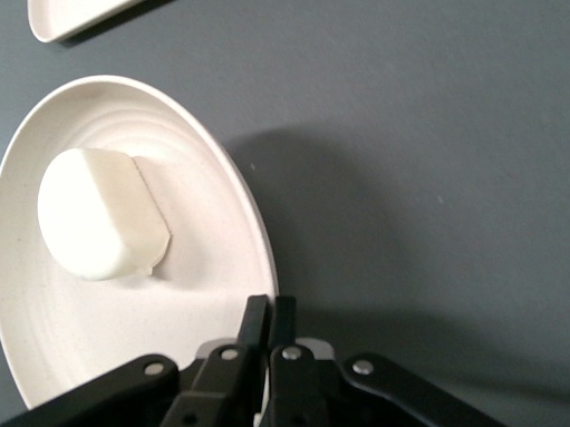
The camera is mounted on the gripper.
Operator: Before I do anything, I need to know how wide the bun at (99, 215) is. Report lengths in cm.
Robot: 5.3 cm
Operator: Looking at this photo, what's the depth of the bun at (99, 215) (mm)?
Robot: 189 mm
